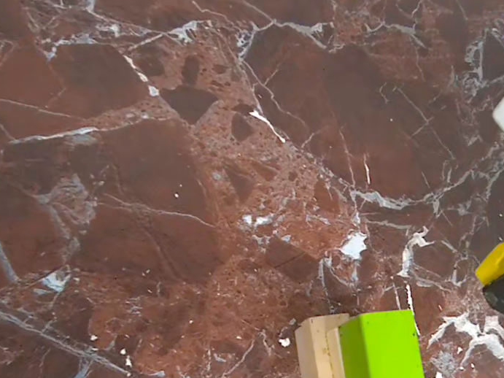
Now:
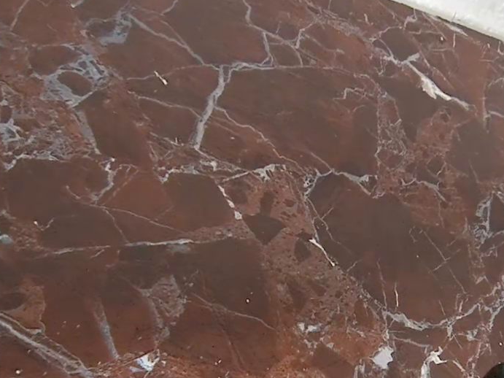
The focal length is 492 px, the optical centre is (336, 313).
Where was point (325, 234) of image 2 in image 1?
[270, 104]
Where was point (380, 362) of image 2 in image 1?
[350, 252]
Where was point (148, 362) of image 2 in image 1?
[56, 281]
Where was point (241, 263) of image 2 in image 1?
[163, 151]
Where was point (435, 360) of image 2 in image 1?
[419, 242]
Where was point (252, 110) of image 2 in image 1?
out of view
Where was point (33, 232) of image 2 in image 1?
out of view
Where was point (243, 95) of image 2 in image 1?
out of view
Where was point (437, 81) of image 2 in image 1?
out of view
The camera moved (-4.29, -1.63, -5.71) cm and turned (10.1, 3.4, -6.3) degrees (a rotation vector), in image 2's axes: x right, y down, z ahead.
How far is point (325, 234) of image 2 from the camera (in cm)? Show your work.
In image 1: (270, 104)
Lens distortion: small, but non-square pixels can throw off triangulation
Estimated depth ≈ 39.4 cm
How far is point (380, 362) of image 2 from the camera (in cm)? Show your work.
In image 1: (350, 252)
Lens distortion: small
Without the rotation = (350, 252) rotated by (-10.1, -3.4, 6.3) degrees = (323, 339)
Shift in x = 323 − 380 = -57 px
Pixels from centre = 323 − 336 = -13 px
Depth = (focal length × move right − pixels from centre × move ahead) / shift = (492 × (-4.29) − (-13) × (-5.71)) / (-57) = (-2110.68 − 74.23) / (-57) = -2184.91 / (-57) = 38.3 cm
